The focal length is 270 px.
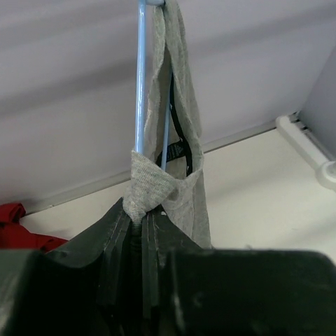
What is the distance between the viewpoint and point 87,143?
1.720 ft

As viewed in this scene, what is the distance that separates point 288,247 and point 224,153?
24.9 centimetres

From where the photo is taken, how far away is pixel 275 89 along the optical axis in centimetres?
64.5

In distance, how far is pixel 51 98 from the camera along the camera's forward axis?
16.46 inches

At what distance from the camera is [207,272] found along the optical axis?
32 mm

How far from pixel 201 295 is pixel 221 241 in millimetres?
543

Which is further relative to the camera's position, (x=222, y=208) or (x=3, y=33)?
(x=222, y=208)

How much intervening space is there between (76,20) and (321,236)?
0.572 meters

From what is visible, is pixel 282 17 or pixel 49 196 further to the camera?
pixel 49 196

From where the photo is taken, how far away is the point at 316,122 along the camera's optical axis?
73.1 cm

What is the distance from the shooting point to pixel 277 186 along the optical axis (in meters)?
0.620

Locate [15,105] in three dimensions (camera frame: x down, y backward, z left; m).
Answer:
(-0.095, -0.400, 0.231)

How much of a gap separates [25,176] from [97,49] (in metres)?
0.291

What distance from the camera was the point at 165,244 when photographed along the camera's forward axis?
82 mm

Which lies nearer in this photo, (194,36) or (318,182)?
(194,36)

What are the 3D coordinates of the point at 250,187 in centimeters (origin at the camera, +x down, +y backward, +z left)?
(4.3, -61.9, -18.1)

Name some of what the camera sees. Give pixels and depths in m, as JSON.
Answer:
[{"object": "t-shirt", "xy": [148, 185], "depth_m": 0.113}]

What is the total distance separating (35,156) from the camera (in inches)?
19.38
